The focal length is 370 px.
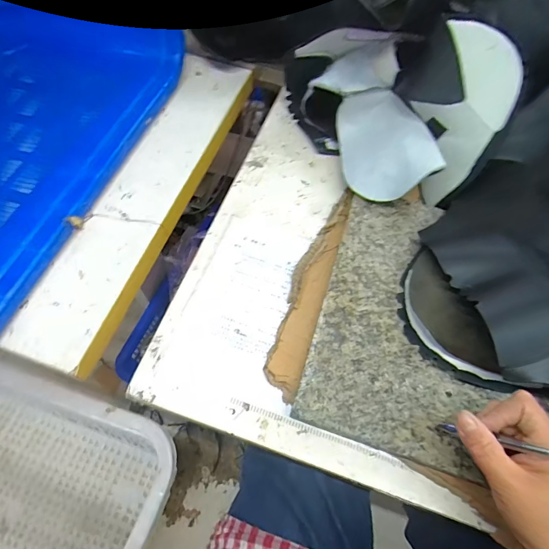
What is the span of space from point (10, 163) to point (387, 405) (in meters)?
0.564

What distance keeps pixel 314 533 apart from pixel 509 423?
9.36 inches

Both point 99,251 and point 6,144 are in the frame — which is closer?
point 99,251

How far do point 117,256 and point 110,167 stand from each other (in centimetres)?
13.2

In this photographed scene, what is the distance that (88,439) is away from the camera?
1009mm

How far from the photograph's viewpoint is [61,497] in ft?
3.130

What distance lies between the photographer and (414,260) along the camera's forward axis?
428 mm

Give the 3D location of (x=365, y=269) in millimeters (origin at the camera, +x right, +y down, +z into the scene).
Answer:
(106, -6, 433)

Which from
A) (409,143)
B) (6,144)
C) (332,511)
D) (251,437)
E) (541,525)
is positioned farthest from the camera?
(6,144)

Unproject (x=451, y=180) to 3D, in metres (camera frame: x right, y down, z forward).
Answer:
(0.230, -0.122, 0.482)

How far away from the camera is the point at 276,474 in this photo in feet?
1.378

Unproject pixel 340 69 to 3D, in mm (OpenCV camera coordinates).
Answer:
(85, -263, 478)

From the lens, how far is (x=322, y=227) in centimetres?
48.3

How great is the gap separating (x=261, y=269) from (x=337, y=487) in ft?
0.853

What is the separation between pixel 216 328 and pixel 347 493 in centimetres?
23.7

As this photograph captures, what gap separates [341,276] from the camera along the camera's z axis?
426mm

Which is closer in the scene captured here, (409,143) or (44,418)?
(409,143)

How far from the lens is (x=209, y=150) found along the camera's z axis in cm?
55.9

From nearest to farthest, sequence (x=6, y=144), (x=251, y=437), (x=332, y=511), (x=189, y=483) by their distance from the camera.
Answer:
(x=251, y=437) → (x=332, y=511) → (x=6, y=144) → (x=189, y=483)

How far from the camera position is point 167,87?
1.882 ft

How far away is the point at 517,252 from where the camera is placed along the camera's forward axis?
37.9cm

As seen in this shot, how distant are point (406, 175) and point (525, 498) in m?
0.331

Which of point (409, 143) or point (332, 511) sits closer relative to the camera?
point (332, 511)
